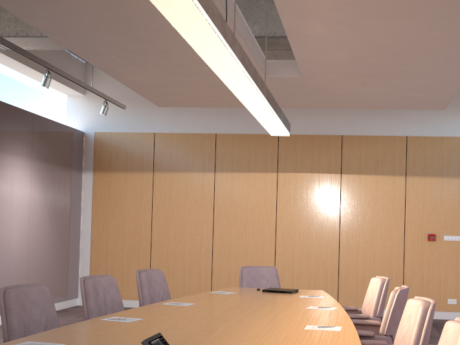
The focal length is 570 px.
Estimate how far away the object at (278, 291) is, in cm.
593.7
